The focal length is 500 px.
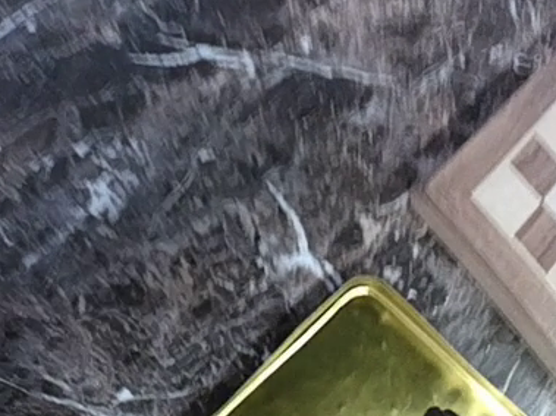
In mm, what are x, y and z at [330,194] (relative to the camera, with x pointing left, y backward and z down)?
(-30, -284, -8)

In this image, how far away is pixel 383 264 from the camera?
0.274 metres

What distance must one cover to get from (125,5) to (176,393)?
0.822 feet

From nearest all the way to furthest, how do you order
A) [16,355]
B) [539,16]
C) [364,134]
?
[16,355], [364,134], [539,16]

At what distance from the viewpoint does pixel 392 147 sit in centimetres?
29.5

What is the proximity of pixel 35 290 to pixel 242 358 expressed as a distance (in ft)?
0.395

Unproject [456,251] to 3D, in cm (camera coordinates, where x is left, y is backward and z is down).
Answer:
(-10.0, -26.8, 2.5)

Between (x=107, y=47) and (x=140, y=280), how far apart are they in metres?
0.154

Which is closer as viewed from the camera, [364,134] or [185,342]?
[185,342]

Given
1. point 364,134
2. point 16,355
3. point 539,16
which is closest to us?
point 16,355

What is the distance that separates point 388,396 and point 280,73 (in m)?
0.198

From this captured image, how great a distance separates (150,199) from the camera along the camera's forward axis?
27.6 centimetres

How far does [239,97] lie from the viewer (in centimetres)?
29.8

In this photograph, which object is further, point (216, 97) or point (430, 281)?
point (216, 97)

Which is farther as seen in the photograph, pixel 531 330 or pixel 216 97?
pixel 216 97

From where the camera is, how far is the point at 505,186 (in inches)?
10.40

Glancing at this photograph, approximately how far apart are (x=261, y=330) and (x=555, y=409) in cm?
18.3

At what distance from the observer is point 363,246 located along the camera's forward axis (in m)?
0.276

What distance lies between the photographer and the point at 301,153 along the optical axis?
0.950 feet

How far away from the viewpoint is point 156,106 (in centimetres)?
29.3

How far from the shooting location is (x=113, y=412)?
24.2 cm

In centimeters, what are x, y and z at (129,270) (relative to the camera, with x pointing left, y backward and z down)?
(8.0, -26.4, 3.4)

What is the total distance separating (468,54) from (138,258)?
9.88 inches
